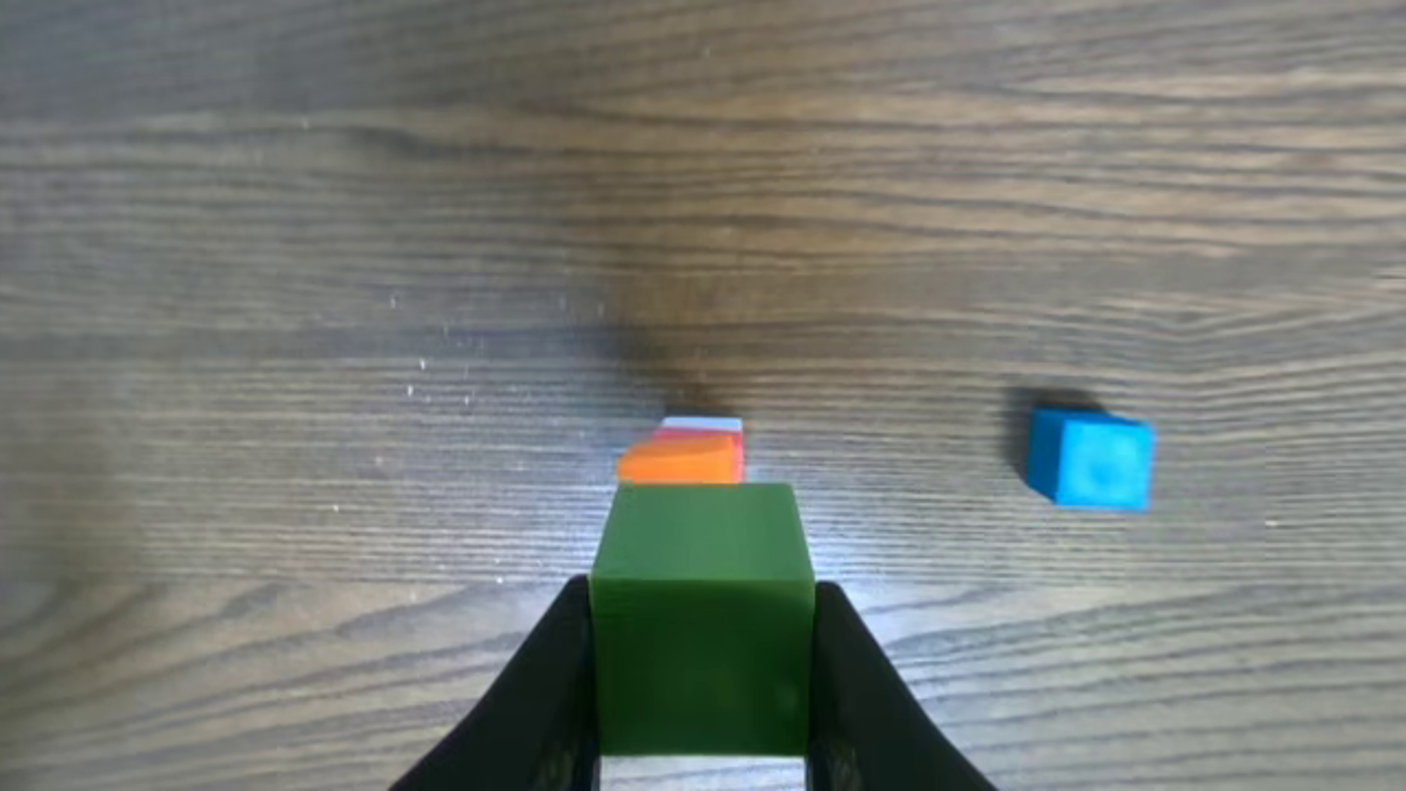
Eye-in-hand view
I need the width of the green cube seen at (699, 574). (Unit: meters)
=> About 0.025 meters.
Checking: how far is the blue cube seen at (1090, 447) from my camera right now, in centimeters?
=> I'd estimate 21.1 centimeters.
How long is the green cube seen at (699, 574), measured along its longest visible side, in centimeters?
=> close to 3.6 centimeters
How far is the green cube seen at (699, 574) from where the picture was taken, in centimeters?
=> Approximately 8.4 centimeters.
